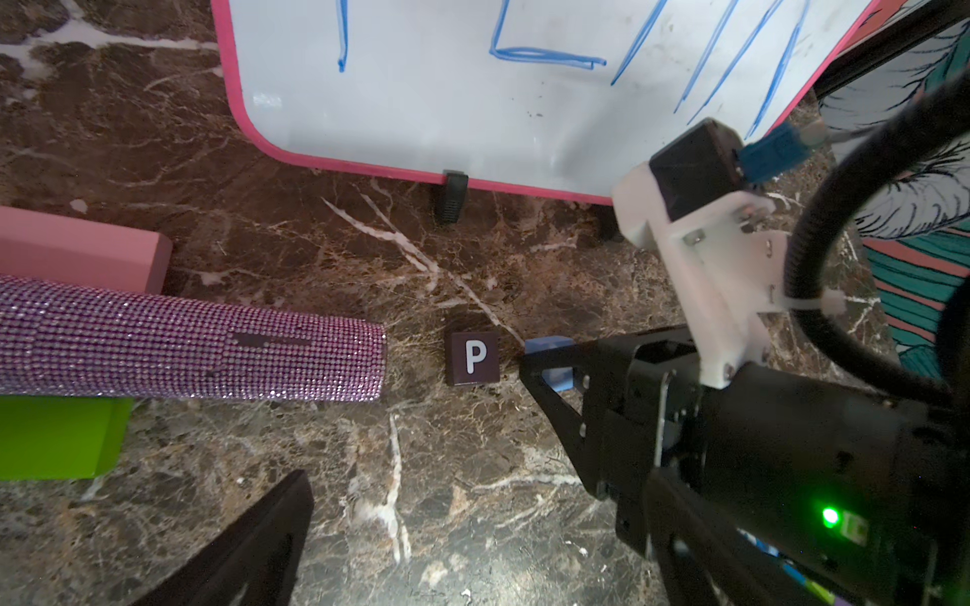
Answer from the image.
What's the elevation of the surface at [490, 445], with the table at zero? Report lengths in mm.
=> Its height is 0 mm.
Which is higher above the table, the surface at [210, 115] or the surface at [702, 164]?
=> The surface at [702, 164] is higher.
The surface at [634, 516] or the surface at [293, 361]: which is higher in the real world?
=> The surface at [634, 516] is higher.
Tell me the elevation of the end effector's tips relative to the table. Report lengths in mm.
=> I'd estimate 107 mm.
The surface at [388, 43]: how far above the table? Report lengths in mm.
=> Its height is 71 mm.
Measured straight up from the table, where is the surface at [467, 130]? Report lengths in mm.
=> Its height is 47 mm.
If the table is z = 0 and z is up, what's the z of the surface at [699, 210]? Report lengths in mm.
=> Its height is 126 mm.
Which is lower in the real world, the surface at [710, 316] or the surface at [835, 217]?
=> The surface at [710, 316] is lower.
